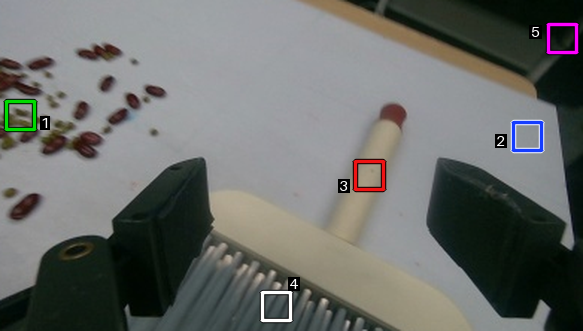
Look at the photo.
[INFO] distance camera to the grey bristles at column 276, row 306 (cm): 15.2
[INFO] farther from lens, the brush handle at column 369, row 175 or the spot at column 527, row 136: spot at column 527, row 136
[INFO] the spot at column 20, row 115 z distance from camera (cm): 21.2
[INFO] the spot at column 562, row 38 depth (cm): 131.8
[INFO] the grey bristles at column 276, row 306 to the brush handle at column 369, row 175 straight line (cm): 11.8
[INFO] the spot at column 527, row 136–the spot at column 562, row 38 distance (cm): 142.5
